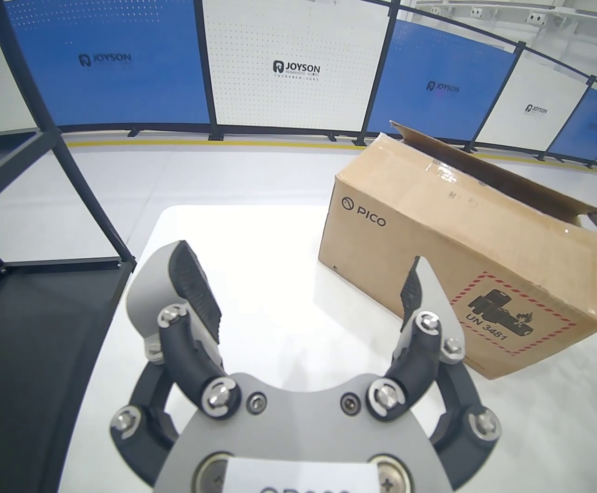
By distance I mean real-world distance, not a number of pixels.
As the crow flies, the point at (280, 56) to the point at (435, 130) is 180 cm.
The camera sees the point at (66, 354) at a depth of 43 cm.
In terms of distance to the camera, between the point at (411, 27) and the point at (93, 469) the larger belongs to the point at (411, 27).
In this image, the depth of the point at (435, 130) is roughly 241 cm.
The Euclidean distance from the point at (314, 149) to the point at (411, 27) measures 126 cm.
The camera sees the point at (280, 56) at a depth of 177 cm.
